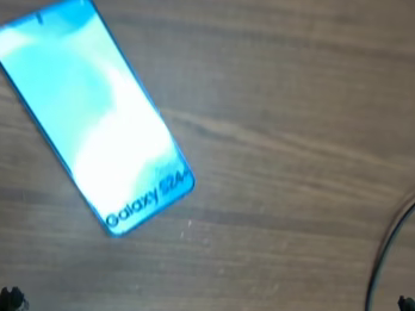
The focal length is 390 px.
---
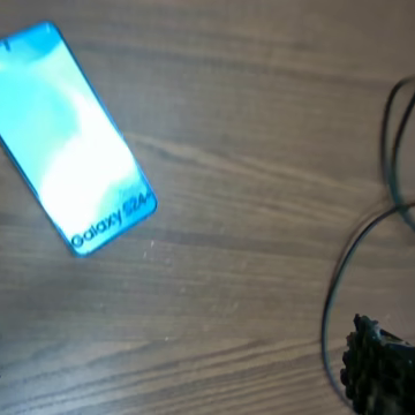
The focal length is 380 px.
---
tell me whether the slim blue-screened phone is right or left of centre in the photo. left
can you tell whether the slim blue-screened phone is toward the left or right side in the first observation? left
